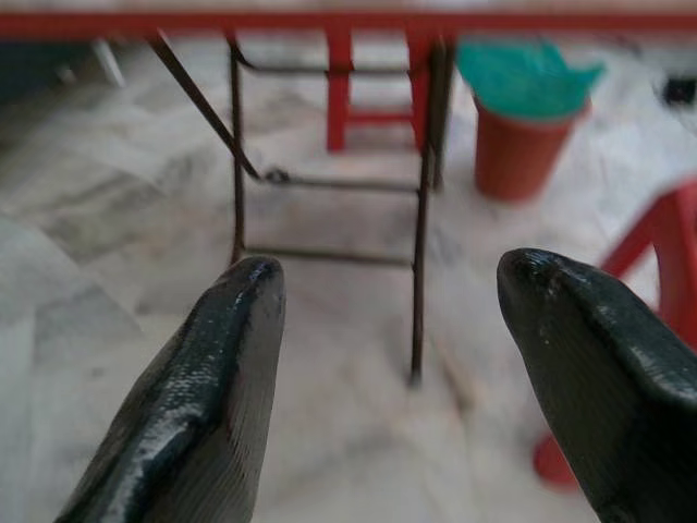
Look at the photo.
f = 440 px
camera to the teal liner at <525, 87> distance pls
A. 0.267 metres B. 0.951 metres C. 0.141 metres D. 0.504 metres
B
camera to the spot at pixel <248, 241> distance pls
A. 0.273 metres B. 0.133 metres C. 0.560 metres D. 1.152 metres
D
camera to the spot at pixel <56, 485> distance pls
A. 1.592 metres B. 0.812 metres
B
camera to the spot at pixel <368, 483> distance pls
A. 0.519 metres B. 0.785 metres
B
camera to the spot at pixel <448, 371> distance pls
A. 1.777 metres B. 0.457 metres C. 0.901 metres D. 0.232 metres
C
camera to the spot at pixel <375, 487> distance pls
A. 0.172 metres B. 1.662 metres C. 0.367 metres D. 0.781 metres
D
